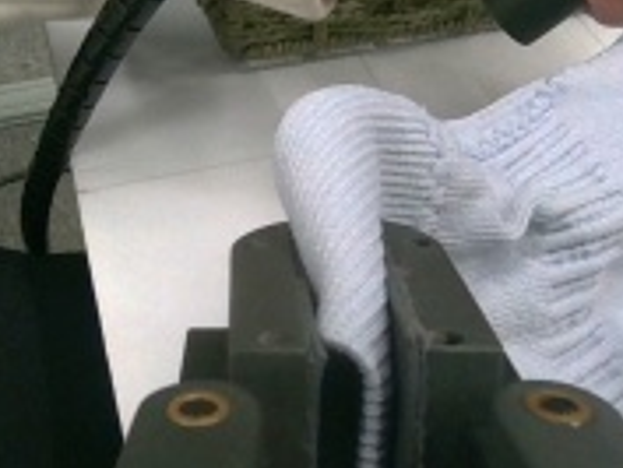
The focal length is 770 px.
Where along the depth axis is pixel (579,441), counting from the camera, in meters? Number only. 0.066
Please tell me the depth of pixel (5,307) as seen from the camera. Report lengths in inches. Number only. 10.8
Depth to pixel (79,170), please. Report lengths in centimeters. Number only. 23.2
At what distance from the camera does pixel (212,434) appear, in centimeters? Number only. 6.5
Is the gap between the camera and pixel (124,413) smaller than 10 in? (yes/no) Yes
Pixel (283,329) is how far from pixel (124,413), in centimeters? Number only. 11.7
